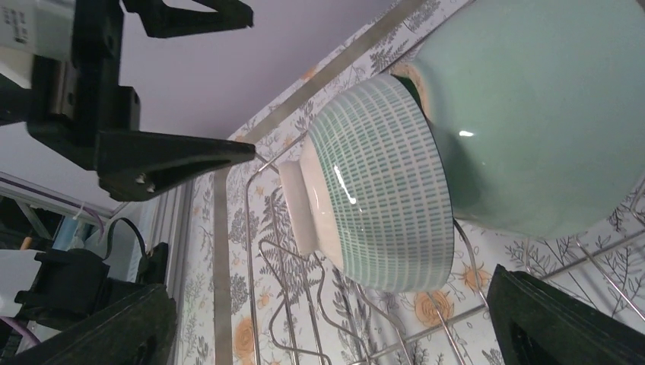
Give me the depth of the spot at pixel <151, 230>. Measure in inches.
23.4
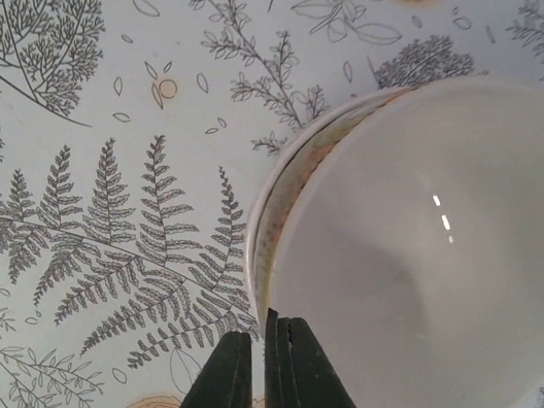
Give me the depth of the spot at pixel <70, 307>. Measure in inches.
7.4
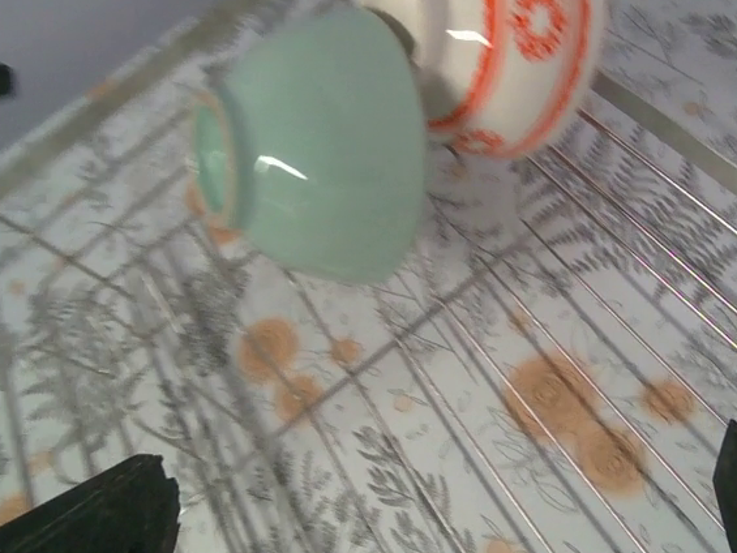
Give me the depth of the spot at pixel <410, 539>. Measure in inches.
10.7
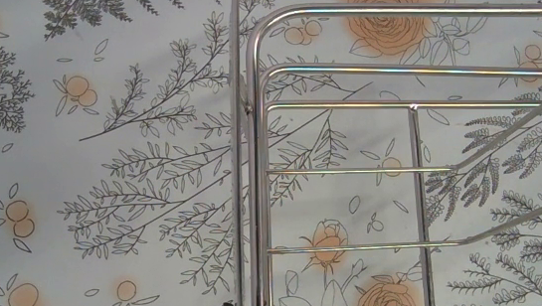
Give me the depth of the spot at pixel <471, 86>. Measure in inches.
8.7
